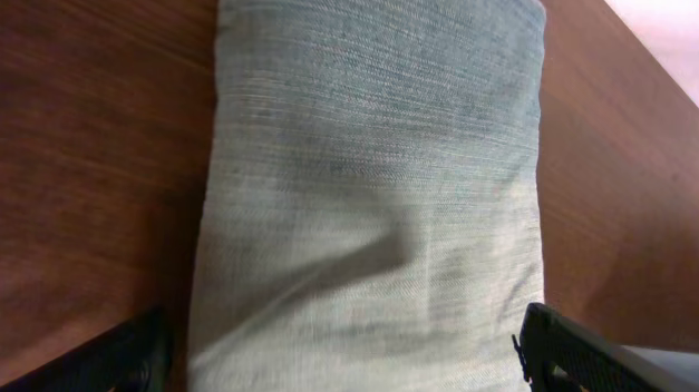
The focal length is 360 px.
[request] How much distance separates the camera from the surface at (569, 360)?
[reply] 7.6 centimeters
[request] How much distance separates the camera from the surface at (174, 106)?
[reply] 12.7 centimeters
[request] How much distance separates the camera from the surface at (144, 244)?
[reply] 11.6 centimeters
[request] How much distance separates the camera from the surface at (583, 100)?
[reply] 29.5 centimeters
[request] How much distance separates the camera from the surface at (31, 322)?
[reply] 9.9 centimeters
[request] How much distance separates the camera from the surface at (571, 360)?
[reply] 7.5 centimeters
